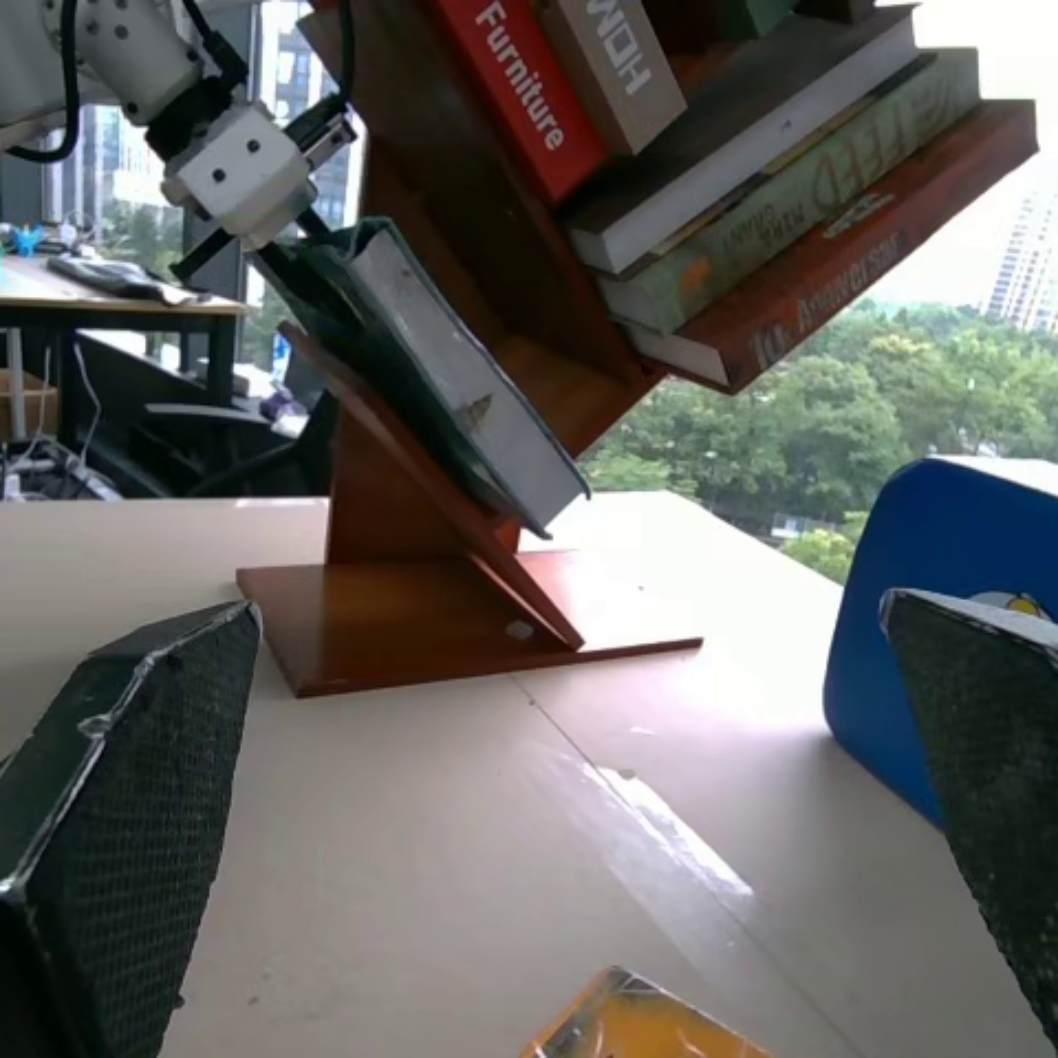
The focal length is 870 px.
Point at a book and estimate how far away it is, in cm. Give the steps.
Position in the image: (748, 331)
Edge pixels: (669, 367), (1035, 138)
Size in pixels = √((1035 - 669)² + (367 - 138)²) = 432 px
True size ≈ 22.7 cm
Distance from the camera = focal length · true size / size in pixels = 870 · 22.7 / 432 = 45.7 cm
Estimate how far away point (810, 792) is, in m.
0.45
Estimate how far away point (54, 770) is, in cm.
6.4
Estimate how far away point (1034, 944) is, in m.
0.07
